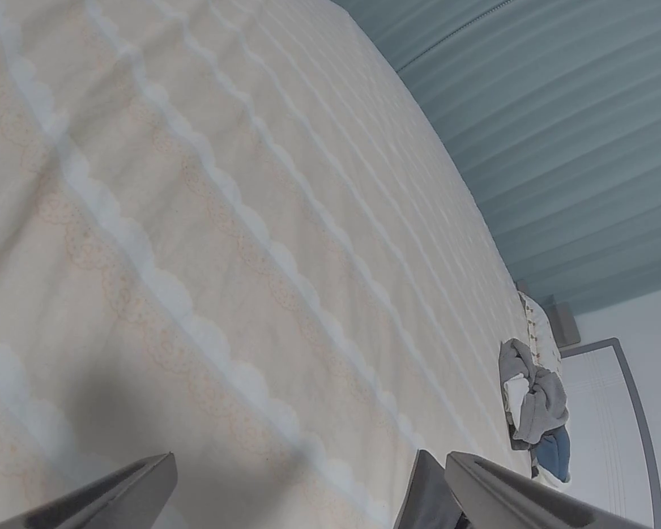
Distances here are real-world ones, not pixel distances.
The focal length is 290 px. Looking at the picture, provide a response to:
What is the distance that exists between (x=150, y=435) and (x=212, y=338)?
52mm

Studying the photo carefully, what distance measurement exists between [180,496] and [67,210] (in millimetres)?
131

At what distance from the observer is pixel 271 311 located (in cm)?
16.3

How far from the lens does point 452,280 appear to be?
461 mm

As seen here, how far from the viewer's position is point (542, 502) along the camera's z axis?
1.77 inches

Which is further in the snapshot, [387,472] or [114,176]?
[387,472]

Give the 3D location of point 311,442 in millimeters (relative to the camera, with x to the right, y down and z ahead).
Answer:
(-9, 99, 146)

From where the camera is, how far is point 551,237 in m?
1.408

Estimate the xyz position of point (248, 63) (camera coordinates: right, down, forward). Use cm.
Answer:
(-7.6, -20.0, 25.9)

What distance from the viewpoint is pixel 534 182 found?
1.323 metres

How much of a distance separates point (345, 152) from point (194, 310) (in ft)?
0.868

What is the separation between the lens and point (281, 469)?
0.408ft

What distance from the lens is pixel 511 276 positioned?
5.275ft

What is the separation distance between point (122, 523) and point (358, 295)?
21.0cm

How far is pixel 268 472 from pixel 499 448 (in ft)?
1.573

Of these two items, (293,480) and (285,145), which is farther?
(285,145)

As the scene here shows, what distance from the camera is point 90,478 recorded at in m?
0.066

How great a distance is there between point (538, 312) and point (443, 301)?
1209mm

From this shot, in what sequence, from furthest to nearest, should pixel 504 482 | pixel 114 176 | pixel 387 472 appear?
1. pixel 387 472
2. pixel 114 176
3. pixel 504 482

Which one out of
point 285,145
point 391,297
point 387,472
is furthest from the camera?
point 391,297

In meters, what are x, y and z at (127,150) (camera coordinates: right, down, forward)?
(-0.105, -0.064, 0.132)

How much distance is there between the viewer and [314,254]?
214mm

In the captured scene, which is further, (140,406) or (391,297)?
(391,297)
